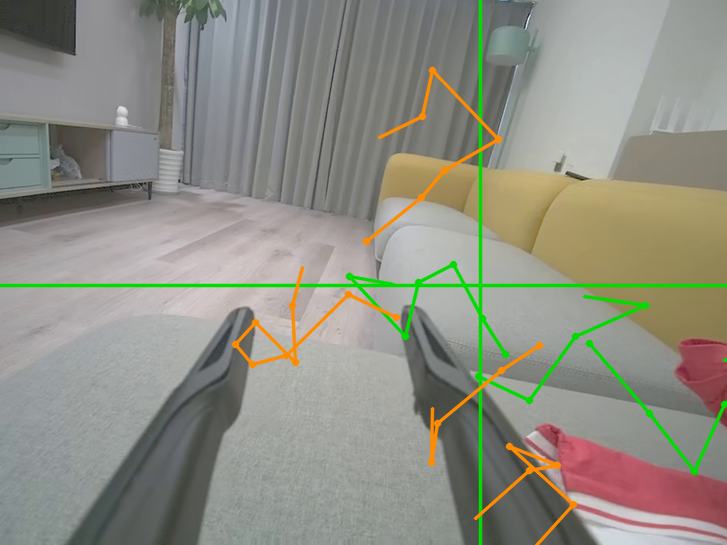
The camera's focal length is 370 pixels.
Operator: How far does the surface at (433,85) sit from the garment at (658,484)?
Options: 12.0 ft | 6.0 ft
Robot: 12.0 ft
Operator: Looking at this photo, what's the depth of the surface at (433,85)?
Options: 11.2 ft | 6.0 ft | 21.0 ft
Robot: 11.2 ft
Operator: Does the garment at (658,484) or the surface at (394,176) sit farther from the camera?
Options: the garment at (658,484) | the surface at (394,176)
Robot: the surface at (394,176)
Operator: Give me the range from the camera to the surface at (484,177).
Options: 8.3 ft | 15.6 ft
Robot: 8.3 ft
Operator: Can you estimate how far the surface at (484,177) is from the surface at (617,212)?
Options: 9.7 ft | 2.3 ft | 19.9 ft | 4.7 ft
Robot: 4.7 ft
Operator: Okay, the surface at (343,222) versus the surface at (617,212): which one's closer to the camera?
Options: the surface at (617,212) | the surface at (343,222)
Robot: the surface at (617,212)
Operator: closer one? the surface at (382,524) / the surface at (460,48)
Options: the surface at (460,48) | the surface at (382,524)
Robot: the surface at (382,524)
